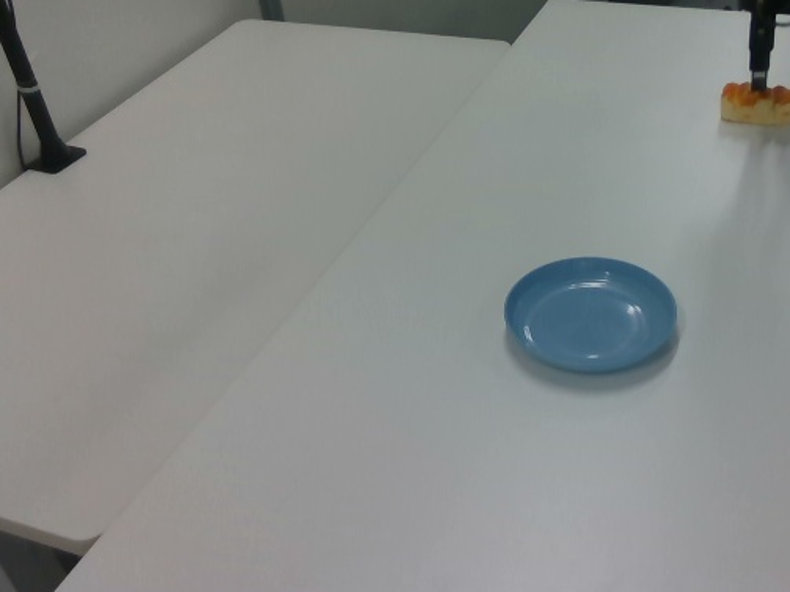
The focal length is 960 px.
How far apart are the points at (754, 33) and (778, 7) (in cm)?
5.0
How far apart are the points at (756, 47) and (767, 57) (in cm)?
2.1
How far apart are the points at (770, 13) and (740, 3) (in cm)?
4.5
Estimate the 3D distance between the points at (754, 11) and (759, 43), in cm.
4.6
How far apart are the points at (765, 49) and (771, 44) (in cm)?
3.7
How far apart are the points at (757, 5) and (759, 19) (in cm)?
2.1
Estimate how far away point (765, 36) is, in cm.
133.2
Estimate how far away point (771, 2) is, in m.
1.331
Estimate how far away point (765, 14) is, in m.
1.343
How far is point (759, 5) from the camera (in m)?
1.337
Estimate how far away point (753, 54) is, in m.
1.350
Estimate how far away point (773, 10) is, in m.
1.340
